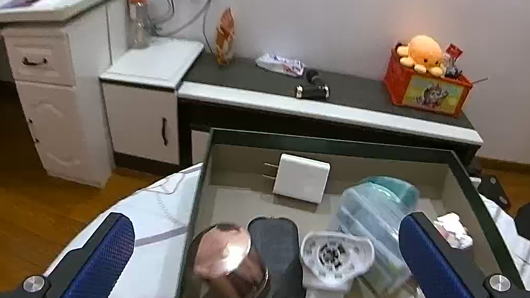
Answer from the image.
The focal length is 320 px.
Across, is the white charger seen at (301, 179) bigger than 9 cm? Reply YES or NO.
Answer:
NO
How far does the camera sit from the white charger seen at (301, 179) in centimetres?
Answer:
31 cm
